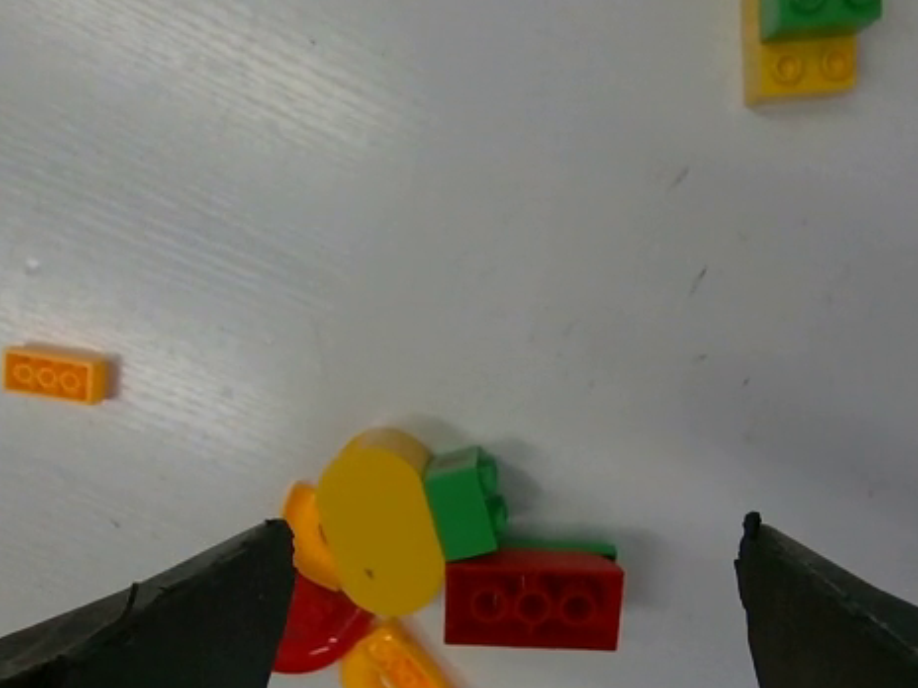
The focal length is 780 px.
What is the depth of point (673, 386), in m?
0.295
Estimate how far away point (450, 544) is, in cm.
27.4
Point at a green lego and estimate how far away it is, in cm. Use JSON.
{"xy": [804, 4], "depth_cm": 22.9}
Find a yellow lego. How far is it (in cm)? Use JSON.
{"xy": [394, 685], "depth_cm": 31.0}
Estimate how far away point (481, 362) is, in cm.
29.0
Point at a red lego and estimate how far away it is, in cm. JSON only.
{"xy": [513, 596], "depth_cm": 28.2}
